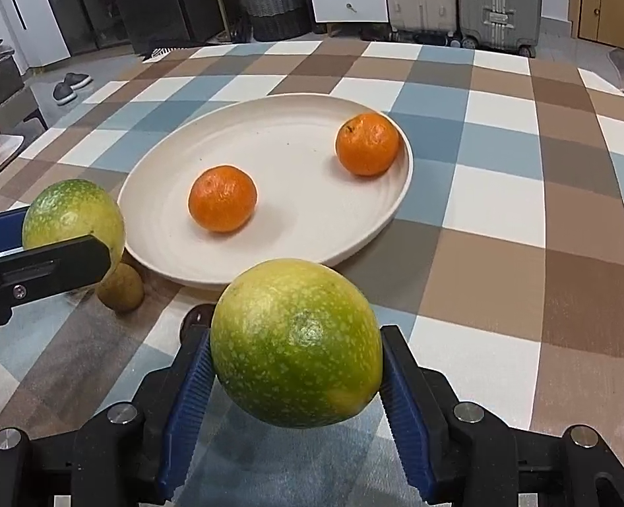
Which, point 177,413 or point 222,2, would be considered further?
point 222,2

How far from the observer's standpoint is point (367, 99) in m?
0.396

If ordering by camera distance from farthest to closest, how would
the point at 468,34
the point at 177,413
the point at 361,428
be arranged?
1. the point at 468,34
2. the point at 361,428
3. the point at 177,413

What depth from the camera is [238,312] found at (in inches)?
4.28

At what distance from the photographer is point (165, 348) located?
229mm

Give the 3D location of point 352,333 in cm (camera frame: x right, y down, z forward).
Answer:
(1.1, 2.1, 10.4)

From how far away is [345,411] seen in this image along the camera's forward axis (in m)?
0.104

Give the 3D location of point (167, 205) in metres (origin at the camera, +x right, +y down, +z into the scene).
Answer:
(-0.116, -0.039, 0.312)

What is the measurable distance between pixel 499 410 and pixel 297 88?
15.26 inches

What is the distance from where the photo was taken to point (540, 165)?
0.292m

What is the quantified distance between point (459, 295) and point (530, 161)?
156 millimetres

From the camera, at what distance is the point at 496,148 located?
31.3cm

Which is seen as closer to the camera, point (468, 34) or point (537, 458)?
point (537, 458)

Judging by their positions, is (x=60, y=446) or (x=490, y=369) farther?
(x=490, y=369)

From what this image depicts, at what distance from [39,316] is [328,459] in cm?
23.8

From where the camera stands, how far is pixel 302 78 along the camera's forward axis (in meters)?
0.455

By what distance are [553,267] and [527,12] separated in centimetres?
175.7

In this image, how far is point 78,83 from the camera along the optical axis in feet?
7.203

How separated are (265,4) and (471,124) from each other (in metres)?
2.048

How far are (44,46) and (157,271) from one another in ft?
12.797

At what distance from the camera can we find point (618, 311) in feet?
0.639

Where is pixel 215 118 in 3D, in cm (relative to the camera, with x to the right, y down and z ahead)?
(-9.0, -12.7, 35.8)

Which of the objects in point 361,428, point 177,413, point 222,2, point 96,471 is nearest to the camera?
point 96,471
